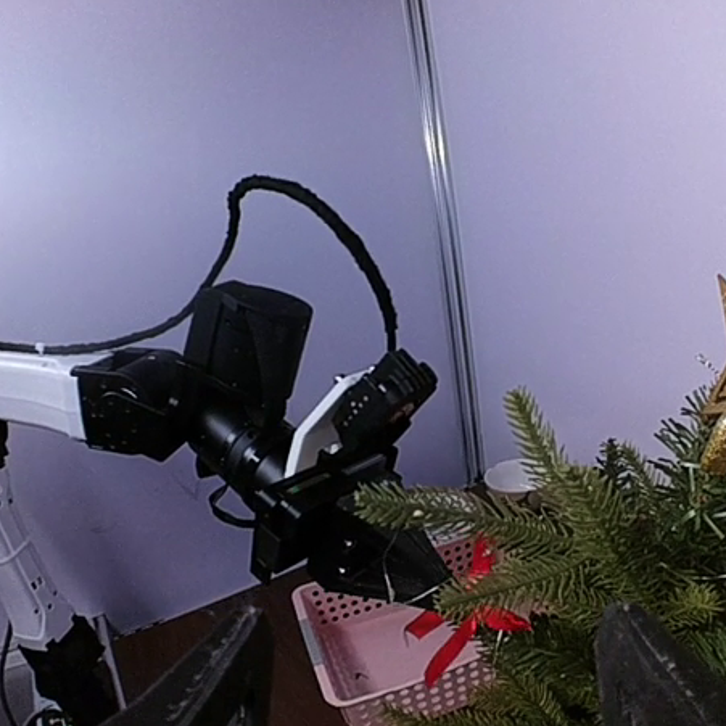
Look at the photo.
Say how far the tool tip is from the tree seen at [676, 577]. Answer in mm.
137

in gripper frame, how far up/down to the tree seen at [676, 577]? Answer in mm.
68 down

